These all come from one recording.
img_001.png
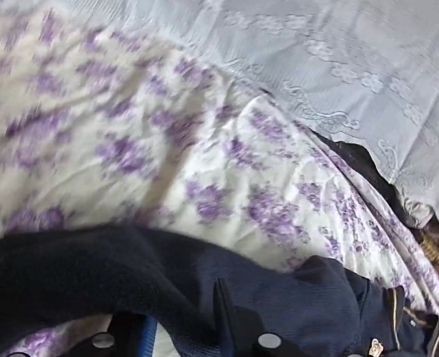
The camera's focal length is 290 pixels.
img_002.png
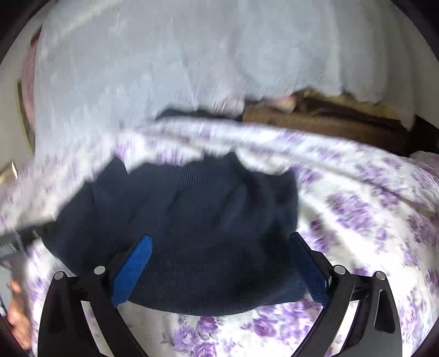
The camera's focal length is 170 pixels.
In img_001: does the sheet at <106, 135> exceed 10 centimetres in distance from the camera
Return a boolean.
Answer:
true
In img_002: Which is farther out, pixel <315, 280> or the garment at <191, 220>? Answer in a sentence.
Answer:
The garment at <191, 220>, it's more distant.
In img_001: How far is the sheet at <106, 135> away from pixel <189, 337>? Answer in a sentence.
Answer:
It's about 19.2 centimetres.
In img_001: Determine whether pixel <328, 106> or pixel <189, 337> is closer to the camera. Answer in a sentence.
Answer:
I'd say pixel <189, 337>.
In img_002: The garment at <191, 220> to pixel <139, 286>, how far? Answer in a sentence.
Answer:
I'd say 9.2 centimetres.
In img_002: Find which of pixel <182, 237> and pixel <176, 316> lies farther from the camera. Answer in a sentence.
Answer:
I think pixel <182, 237>.
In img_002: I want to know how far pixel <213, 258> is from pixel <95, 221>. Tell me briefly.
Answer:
roughly 17.0 centimetres
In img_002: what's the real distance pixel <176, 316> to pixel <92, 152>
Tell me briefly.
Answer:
~45.9 centimetres
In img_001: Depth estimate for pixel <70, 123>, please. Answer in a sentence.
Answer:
It's roughly 22.8 centimetres from the lens.
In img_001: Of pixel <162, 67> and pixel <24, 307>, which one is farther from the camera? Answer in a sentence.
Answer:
Pixel <162, 67> is farther.
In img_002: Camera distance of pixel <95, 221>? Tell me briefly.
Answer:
Close to 18.0 centimetres.
